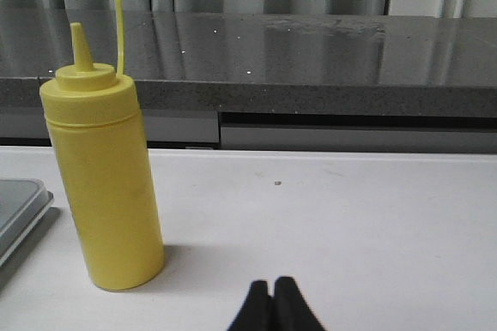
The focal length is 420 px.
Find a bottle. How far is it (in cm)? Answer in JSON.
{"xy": [92, 111], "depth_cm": 27.1}
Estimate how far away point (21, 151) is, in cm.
57.1
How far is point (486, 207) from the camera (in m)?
0.458
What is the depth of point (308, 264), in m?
0.375
